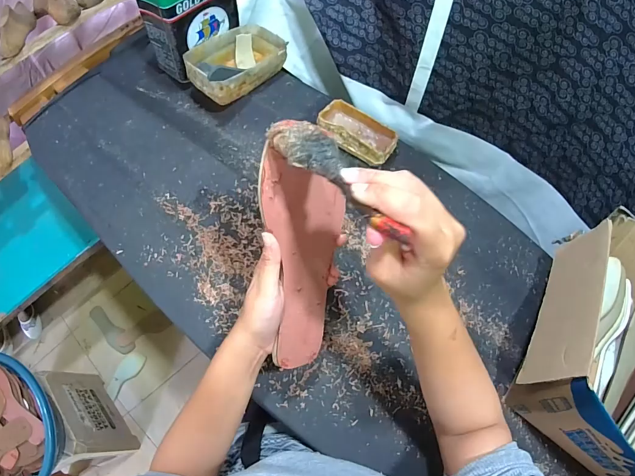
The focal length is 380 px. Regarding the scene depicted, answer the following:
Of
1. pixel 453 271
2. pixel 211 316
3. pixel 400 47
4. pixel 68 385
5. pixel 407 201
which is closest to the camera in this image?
pixel 407 201

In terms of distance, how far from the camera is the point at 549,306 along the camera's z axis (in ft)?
1.425

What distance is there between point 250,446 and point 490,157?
697mm

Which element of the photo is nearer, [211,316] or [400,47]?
[211,316]

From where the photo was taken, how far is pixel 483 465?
0.264m

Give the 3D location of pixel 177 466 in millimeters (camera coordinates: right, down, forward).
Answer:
(-138, 245, 325)

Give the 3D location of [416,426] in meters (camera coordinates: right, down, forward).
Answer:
(0.136, 0.240, 0.430)

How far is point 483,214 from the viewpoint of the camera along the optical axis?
1.913ft

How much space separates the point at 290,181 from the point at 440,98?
50.3cm

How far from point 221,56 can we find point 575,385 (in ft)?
2.568

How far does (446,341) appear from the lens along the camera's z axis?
0.293 m

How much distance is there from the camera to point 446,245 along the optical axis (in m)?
0.221

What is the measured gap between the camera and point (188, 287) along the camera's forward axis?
479 mm

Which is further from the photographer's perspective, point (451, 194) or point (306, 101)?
point (306, 101)

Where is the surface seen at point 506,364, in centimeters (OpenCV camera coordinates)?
(29.3, 18.8, 49.4)

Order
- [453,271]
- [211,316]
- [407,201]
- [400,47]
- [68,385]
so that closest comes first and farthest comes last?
1. [407,201]
2. [211,316]
3. [453,271]
4. [400,47]
5. [68,385]

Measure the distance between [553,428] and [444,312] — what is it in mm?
323

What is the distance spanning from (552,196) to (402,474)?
617mm

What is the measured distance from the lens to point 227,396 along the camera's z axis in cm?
34.1

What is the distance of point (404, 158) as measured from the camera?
60.6cm

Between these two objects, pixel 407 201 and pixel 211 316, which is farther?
pixel 211 316

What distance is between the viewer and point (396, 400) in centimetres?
44.3

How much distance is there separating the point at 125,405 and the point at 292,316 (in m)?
1.137
